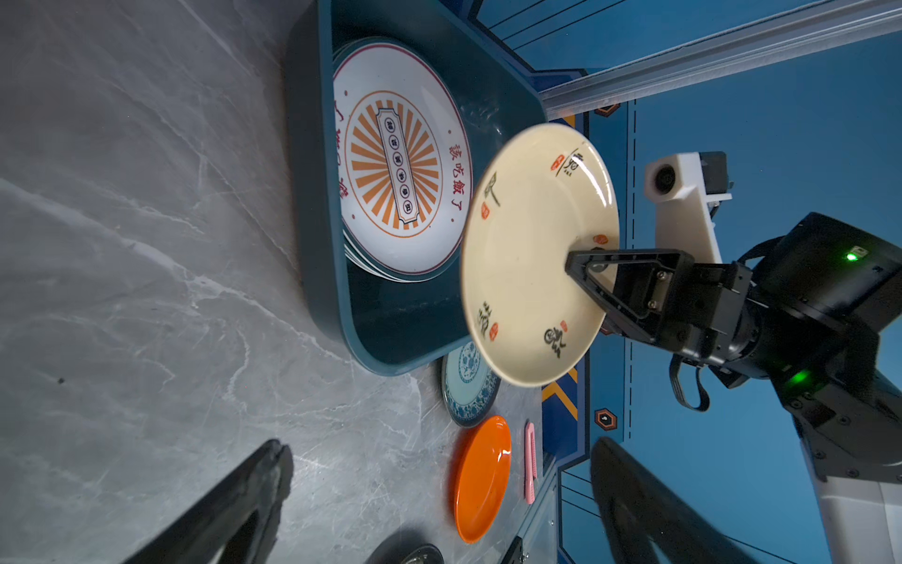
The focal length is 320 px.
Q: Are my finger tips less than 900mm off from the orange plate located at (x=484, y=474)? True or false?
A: True.
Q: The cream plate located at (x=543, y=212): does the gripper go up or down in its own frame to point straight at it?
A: Move the gripper up.
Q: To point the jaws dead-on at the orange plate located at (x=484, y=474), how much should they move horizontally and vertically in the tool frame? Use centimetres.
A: It's 6.8cm right and 36.1cm down.
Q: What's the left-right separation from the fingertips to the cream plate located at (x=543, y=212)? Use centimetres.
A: About 7.3cm right.
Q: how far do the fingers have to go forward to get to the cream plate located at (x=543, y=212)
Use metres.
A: Close to 0.149m.
